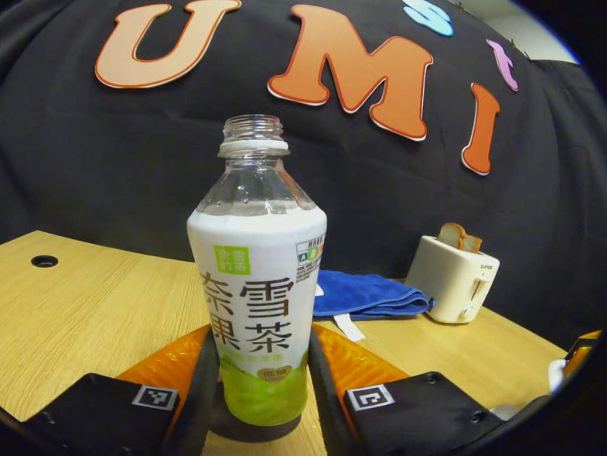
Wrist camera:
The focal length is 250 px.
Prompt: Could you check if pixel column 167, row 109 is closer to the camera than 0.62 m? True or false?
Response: True

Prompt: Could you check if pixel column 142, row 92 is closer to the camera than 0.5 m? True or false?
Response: True

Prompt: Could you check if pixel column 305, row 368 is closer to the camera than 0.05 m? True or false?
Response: False

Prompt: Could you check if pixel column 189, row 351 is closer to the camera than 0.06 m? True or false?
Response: False

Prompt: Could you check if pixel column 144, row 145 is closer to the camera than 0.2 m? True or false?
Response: False

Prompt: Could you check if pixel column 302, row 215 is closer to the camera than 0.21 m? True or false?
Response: True

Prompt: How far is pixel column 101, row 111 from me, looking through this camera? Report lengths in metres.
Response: 0.293 m

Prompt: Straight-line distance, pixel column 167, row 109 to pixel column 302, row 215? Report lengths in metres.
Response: 0.421 m

